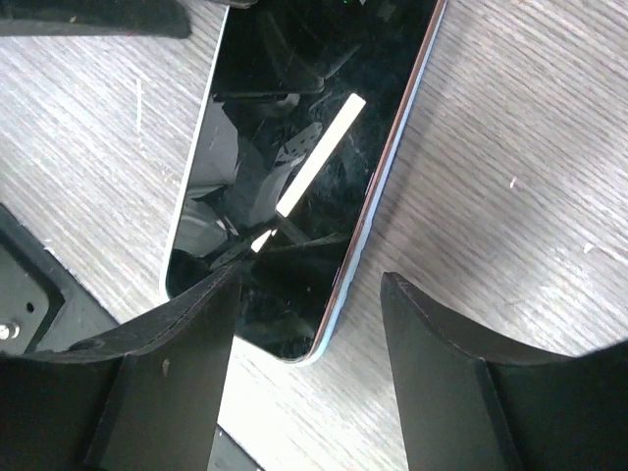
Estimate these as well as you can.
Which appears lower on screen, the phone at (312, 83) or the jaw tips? The jaw tips
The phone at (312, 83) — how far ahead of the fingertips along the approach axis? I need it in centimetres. About 5.1 cm
